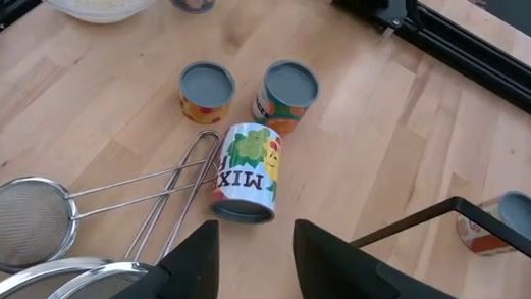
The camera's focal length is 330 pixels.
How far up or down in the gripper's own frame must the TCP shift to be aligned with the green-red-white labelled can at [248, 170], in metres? down: 0.042 m
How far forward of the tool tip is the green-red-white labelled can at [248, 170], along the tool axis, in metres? 0.196 m
